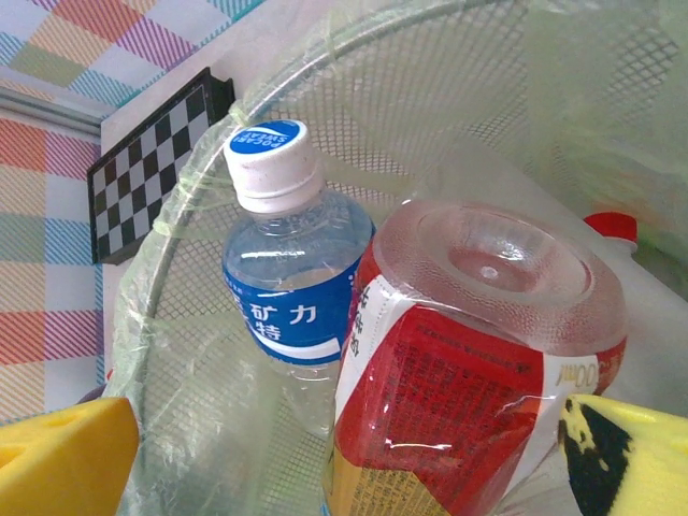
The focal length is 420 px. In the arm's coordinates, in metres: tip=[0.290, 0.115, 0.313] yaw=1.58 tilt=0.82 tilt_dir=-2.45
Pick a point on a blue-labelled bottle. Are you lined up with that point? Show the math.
Blue-labelled bottle: pixel (295, 249)
Going straight down, the gripper lands at: (393, 401)
Error right in the image: about -0.046 m
Error up in the image: about 0.047 m
Image right, in the arm's axes = (cos(yaw), sin(yaw)) = (cos(1.58), sin(1.58)) = (-0.009, 1.000)
Image up, in the arm's axes = (-sin(yaw), cos(yaw)) = (-1.000, -0.009)
Move = error right * image right + error up * image up = -0.046 * (-0.009, 1.000) + 0.047 * (-1.000, -0.009) = (-0.047, -0.046) m
Goal = tip + move = (0.290, 0.115) + (-0.047, -0.046) = (0.243, 0.069) m
Distance to move = sqrt((-0.047)^2 + (-0.046)^2) = 0.066 m
Lined up (within 0.02 m)? 0.066 >= 0.02, so no
